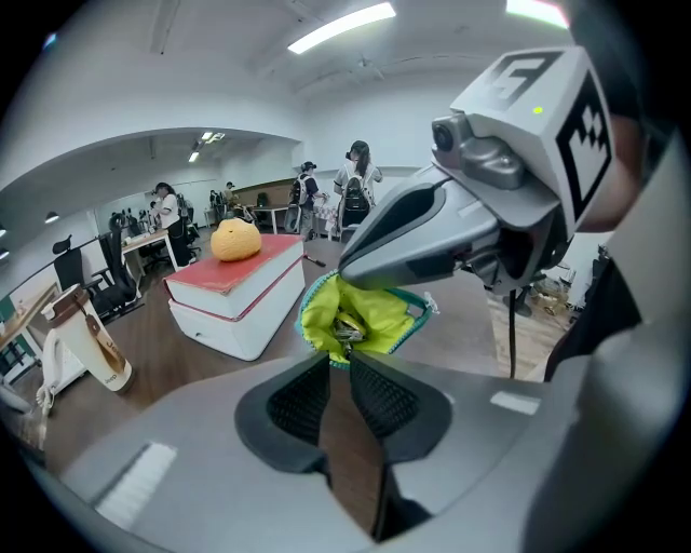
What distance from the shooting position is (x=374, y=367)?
0.082 m

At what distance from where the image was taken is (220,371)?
0.667 feet

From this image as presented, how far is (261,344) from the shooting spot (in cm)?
24.5

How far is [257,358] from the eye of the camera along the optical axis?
23.6 cm

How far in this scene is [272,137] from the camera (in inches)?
95.75

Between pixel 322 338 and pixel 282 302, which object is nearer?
pixel 322 338

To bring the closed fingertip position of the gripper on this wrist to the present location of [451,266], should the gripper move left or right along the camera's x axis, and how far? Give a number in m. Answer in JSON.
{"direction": "right", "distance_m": 0.053}

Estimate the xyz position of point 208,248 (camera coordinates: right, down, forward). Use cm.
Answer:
(-302.6, -56.1, 307.9)

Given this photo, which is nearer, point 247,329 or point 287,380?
point 287,380

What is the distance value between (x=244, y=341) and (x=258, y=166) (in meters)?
5.098

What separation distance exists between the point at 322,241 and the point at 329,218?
220.9 cm

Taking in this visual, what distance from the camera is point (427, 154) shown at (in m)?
2.031

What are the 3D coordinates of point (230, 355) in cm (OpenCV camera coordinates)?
(-19.3, 14.3, 23.2)

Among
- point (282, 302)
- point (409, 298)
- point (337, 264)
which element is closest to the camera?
point (409, 298)

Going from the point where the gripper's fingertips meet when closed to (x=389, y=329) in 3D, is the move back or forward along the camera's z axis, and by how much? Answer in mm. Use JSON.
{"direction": "forward", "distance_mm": 41}

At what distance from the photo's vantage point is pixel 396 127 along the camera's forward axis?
203.7 cm

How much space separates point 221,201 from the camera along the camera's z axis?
4178 millimetres

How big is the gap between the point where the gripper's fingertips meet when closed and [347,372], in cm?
15.0

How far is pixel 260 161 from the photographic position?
3592 mm

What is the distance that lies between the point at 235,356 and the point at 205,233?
5947mm

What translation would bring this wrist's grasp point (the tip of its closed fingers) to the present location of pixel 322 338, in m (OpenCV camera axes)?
(-0.024, 0.000, 0.017)

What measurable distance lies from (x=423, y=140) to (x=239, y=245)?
3.000 m

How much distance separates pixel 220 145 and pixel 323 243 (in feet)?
20.060

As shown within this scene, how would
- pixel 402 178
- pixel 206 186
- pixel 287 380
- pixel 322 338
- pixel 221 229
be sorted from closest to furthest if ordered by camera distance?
pixel 287 380 < pixel 322 338 < pixel 221 229 < pixel 402 178 < pixel 206 186

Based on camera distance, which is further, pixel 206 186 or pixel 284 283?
pixel 206 186

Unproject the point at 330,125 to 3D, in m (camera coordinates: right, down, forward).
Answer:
(-0.214, -2.851, 2.492)

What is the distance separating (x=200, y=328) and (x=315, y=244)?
2.135 feet
